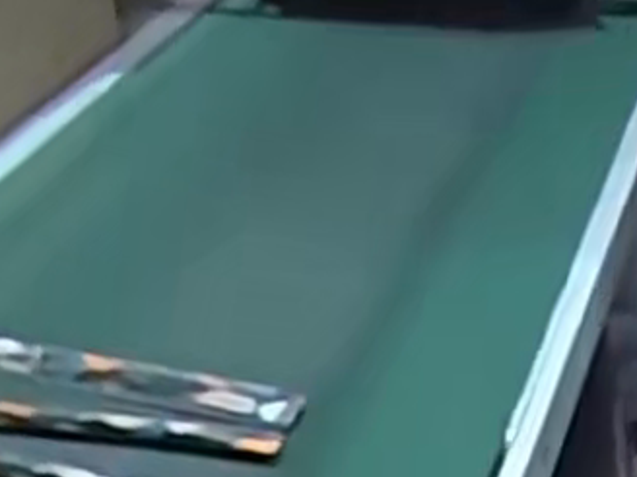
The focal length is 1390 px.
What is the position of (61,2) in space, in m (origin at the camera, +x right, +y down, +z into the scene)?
(-0.200, -0.182, 1.084)

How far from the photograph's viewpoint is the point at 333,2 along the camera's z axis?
45.08 inches

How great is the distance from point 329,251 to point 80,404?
0.711 metres

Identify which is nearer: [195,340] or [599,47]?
[599,47]

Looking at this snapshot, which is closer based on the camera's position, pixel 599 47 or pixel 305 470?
pixel 305 470

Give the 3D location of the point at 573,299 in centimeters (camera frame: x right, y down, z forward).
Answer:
(13.9, 3.4, 75.7)

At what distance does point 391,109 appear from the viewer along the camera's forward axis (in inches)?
47.51

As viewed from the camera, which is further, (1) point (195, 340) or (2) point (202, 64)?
(1) point (195, 340)

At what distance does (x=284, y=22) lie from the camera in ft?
3.732

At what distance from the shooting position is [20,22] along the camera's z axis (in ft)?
3.605

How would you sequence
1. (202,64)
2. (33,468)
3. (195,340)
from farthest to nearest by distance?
(195,340), (202,64), (33,468)

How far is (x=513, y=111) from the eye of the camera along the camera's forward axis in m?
1.229

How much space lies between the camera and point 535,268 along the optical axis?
4.719ft

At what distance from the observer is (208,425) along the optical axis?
25.20 inches

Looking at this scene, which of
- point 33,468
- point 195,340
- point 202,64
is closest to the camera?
point 33,468

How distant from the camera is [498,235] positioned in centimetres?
138.7

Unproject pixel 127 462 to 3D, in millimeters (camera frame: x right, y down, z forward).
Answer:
(-87, 102, 623)

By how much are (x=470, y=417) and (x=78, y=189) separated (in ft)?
1.883

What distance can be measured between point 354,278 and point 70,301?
0.930ft

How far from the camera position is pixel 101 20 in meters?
1.110

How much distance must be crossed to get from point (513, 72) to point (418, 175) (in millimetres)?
150

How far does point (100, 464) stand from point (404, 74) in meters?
0.627

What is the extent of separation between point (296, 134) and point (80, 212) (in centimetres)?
20.4
